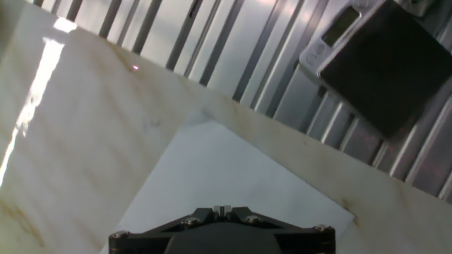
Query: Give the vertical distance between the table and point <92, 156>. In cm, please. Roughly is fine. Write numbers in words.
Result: zero centimetres
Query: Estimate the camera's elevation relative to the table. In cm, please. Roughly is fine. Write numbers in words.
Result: thirty-four centimetres
